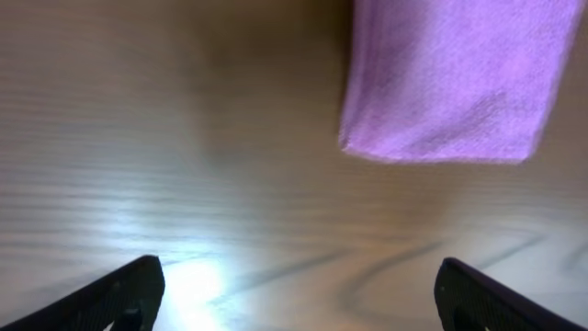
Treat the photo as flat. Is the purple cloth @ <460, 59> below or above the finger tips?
Above.
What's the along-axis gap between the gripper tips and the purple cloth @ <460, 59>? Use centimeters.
Around 13.1 centimeters.
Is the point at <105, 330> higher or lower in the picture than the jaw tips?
Lower.
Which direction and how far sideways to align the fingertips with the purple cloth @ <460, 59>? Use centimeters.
10.6 centimeters to the right.
